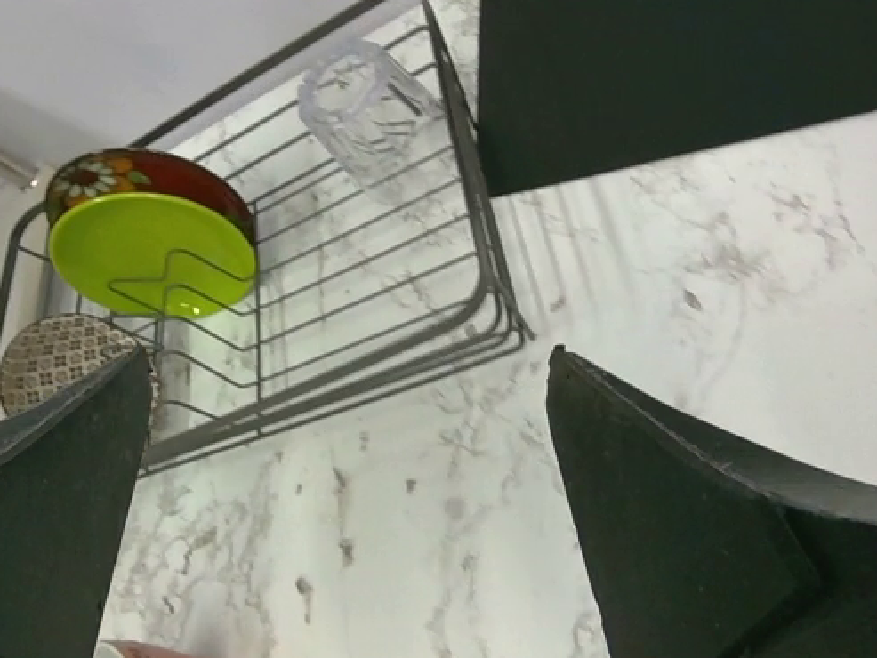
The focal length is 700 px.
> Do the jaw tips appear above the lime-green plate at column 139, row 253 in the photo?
No.
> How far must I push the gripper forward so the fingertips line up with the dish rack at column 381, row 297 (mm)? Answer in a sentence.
Along the tool axis, the dish rack at column 381, row 297 sits beyond the tool tip by 224 mm.
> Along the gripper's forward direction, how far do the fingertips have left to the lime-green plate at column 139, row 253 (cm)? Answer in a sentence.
Counting only the direction the gripper points, the lime-green plate at column 139, row 253 is ahead of the jaw tips by 26.3 cm.
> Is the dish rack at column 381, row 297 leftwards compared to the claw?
no
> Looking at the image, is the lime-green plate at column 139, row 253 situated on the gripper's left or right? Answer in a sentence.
To bring the tool in line with the lime-green plate at column 139, row 253, nudge it left.
